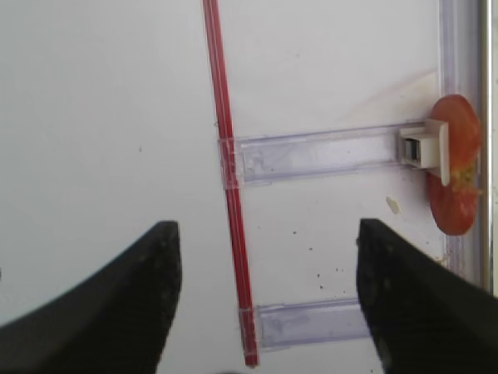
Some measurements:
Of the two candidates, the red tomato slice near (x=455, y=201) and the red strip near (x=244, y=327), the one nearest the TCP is the red tomato slice.
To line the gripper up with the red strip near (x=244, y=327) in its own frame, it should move 0.018 m left and 0.185 m down.
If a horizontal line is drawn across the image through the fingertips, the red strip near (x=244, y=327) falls below it.
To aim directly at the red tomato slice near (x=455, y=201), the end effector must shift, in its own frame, down.
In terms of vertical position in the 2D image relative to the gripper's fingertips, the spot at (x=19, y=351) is further down.
